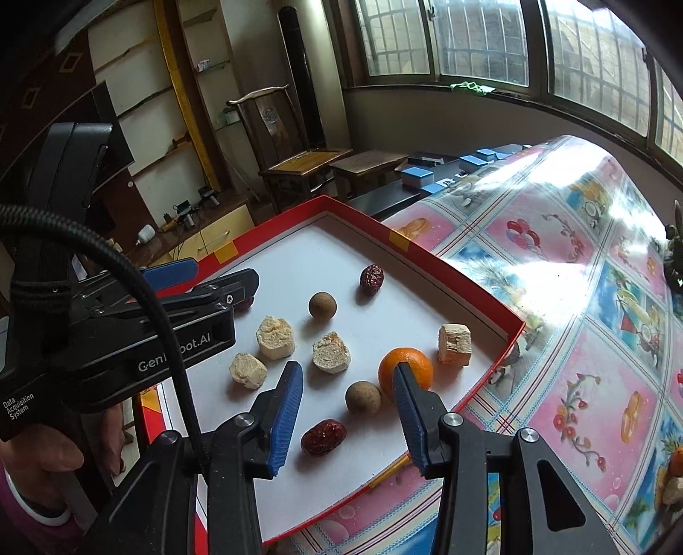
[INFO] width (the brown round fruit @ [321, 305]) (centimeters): 2.1
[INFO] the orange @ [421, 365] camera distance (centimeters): 14.7
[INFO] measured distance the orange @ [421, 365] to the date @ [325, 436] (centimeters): 6.9
